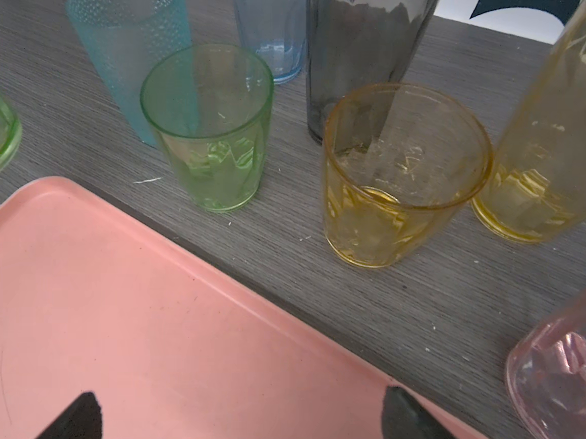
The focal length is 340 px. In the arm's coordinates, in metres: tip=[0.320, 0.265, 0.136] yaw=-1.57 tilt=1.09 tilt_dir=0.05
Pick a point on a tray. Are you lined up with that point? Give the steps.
Tray: at (65, 303)
Spot straight below the gripper: (261, 434)
Error right in the picture ≈ -0.135 m
Error up in the picture ≈ 0.076 m
Picture right, in the arm's axes = (cos(yaw), sin(yaw)) = (cos(-1.57), sin(-1.57)) = (0.001, -1.000)
Picture up, in the arm's axes = (-sin(yaw), cos(yaw)) = (1.000, 0.001)
Move = error right · picture right + error up · picture up = -0.135 · (0.001, -1.000) + 0.076 · (1.000, 0.001) = (0.076, 0.135) m
Goal = tip + move = (0.320, 0.265) + (0.076, 0.135) = (0.396, 0.400) m
Distance to move = √(0.076² + 0.135²) = 0.155 m
Lined up (within 0.02 m)? 0.155 ≥ 0.02, so no
